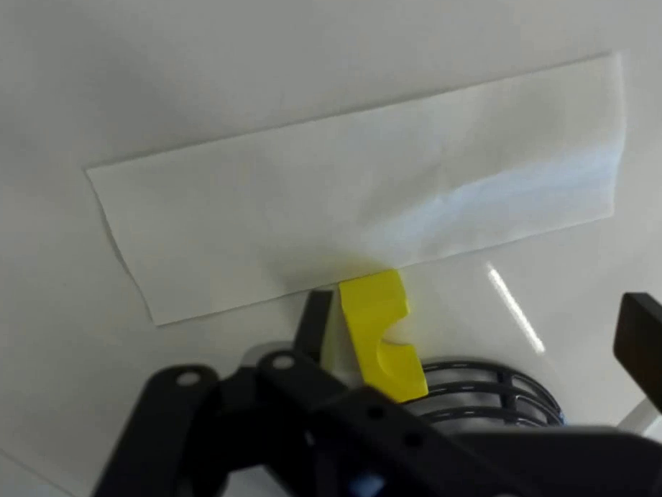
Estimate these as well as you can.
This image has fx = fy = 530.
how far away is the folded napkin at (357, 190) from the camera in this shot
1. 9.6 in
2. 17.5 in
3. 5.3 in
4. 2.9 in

1

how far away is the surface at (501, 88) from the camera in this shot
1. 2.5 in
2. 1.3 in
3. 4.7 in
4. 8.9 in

4

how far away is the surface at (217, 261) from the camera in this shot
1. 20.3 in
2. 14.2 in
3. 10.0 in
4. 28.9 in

3

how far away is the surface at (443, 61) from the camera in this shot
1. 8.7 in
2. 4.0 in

1

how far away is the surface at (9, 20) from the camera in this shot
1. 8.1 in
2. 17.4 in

1

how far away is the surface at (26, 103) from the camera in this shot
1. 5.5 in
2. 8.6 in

2

